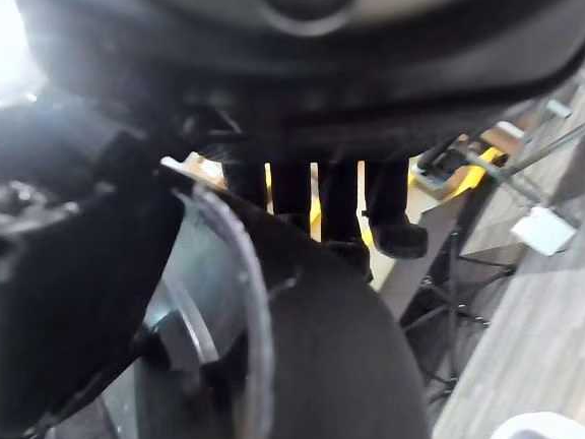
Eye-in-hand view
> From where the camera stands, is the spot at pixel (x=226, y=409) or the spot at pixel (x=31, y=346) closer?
spot at pixel (x=31, y=346)
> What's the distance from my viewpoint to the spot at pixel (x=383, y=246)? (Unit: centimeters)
12.6
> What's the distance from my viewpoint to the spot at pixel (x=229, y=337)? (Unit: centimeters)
8.2
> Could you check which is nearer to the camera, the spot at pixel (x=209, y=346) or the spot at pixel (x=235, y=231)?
spot at pixel (x=235, y=231)
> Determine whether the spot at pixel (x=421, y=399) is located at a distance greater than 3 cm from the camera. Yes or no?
Yes.
